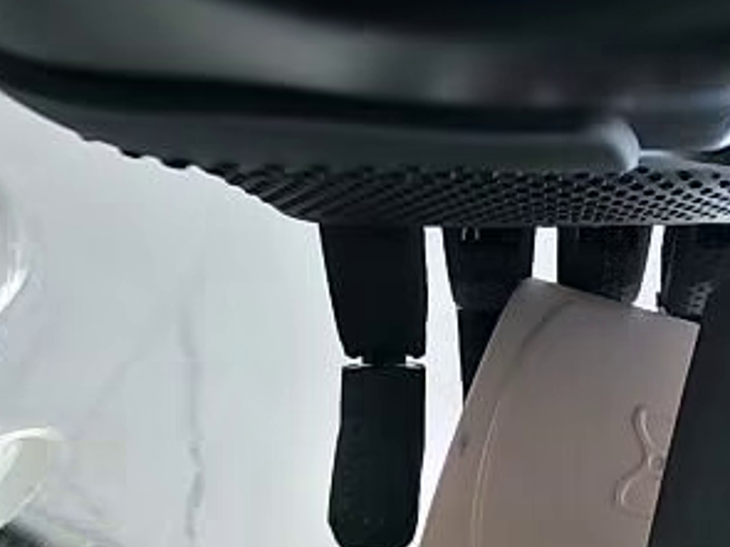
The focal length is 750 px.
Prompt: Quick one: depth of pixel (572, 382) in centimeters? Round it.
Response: 12

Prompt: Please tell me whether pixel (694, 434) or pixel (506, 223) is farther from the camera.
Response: pixel (506, 223)

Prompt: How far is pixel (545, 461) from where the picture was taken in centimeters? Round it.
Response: 12

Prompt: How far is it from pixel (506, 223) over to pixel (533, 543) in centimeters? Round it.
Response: 5

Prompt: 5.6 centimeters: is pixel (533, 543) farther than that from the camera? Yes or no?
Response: Yes.

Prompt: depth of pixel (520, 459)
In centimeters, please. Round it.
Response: 12

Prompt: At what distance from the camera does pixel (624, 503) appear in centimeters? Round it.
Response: 11

